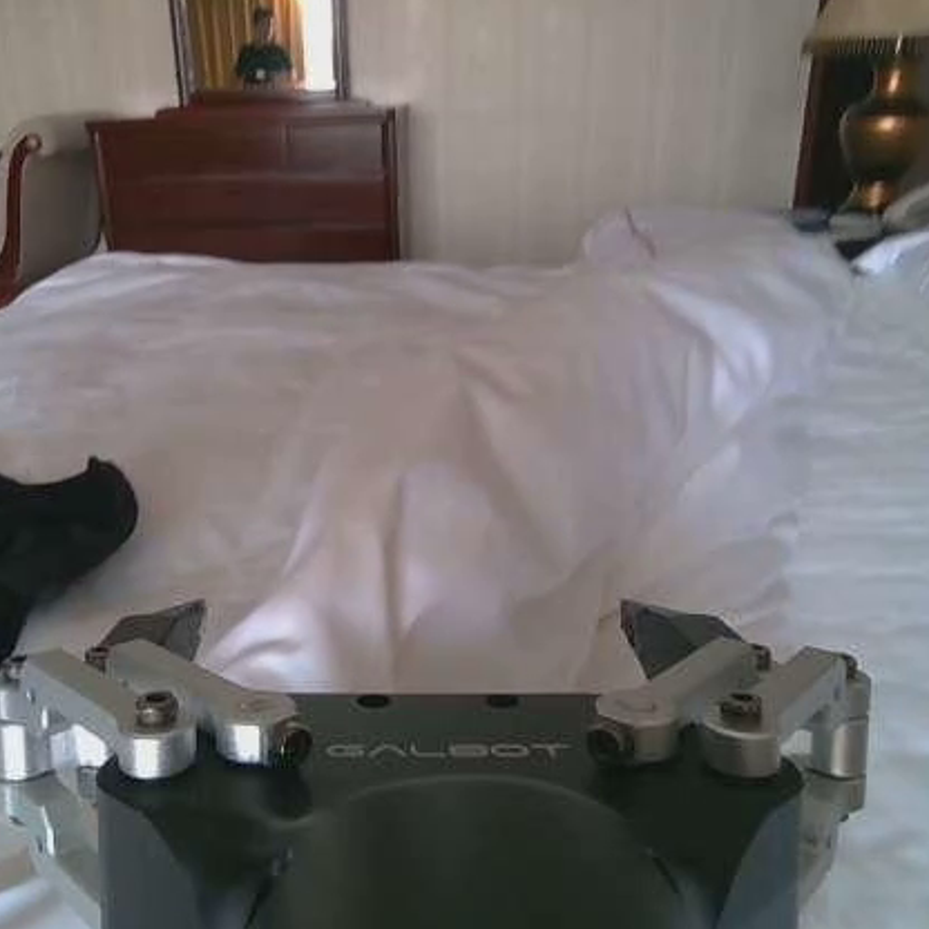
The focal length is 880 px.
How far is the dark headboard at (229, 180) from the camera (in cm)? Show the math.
True span ≈ 112.9 cm
Edge pixels: (99, 180), (396, 180)
Apparent span = 396 − 99 = 297 px
Distance = focal length × true span ÷ apparent span = 880 × 112.9 ÷ 297 = 334.5 cm
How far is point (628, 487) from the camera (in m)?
0.426
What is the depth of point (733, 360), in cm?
56.5
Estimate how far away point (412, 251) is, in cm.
373.1
